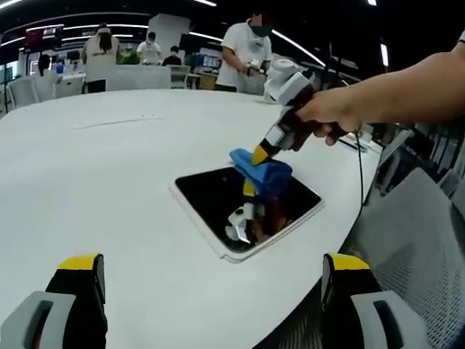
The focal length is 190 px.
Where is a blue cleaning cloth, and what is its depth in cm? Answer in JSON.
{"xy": [271, 176], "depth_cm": 31.9}
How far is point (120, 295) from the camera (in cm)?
14.4
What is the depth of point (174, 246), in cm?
20.9
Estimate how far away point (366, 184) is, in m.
0.45
